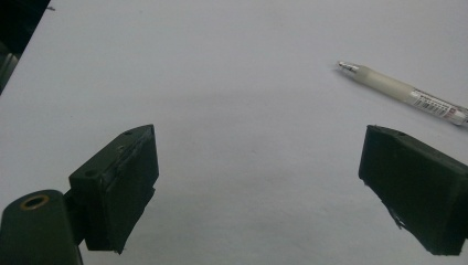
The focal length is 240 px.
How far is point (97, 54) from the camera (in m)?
0.180
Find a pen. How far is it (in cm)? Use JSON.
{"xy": [396, 89], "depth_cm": 17.0}
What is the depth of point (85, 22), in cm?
20.0
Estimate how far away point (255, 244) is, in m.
0.115
